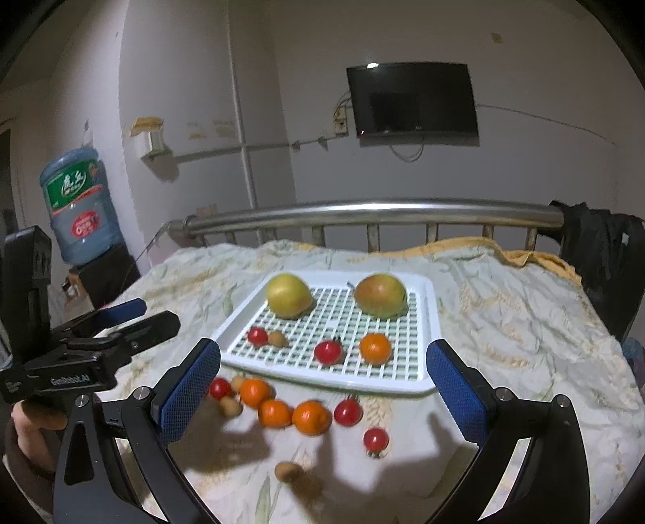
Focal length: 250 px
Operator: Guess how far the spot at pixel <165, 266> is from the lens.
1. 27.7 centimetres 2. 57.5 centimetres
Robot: 2
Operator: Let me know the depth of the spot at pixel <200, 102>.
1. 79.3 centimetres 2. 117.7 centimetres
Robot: 1
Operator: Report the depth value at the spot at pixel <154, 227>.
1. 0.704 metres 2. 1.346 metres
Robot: 1
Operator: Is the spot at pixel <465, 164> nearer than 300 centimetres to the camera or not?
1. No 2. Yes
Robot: 2
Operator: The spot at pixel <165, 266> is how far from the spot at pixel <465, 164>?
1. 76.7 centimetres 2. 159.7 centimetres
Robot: 2
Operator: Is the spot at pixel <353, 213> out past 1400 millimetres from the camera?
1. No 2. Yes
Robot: 1
